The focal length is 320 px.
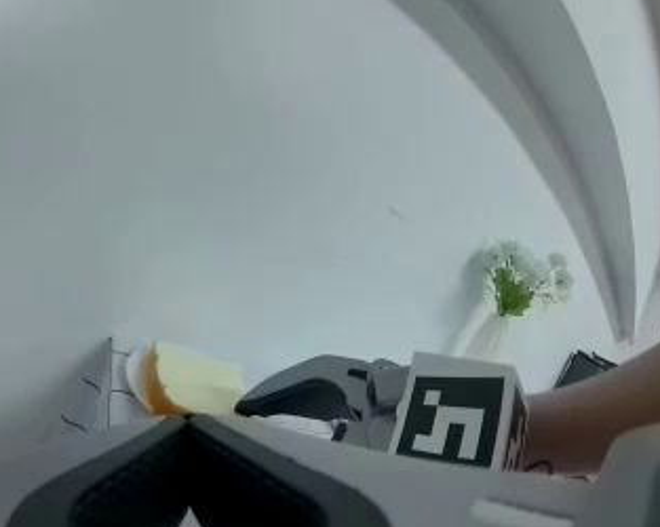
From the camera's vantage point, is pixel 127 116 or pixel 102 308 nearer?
pixel 127 116

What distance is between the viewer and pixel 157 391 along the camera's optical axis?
253mm

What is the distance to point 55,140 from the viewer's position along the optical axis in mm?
225

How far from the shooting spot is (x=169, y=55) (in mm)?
275

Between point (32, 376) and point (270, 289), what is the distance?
1.105ft

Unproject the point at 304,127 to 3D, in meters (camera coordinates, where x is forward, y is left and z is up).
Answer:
(0.393, 0.024, 0.170)

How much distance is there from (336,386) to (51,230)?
319 mm

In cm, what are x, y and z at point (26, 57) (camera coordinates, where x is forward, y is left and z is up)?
(18.4, 27.6, 21.9)

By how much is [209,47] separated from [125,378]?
1.217 feet

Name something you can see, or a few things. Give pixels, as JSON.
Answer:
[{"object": "bread", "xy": [199, 380]}]

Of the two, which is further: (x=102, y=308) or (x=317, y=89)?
(x=317, y=89)

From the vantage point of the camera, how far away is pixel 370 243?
509 millimetres

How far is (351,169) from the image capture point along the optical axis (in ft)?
1.48

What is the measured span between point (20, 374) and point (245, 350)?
0.31 meters

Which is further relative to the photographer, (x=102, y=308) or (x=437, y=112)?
(x=437, y=112)

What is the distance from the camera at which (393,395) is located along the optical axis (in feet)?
0.70

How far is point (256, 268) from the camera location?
405mm

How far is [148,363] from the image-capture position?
288 millimetres
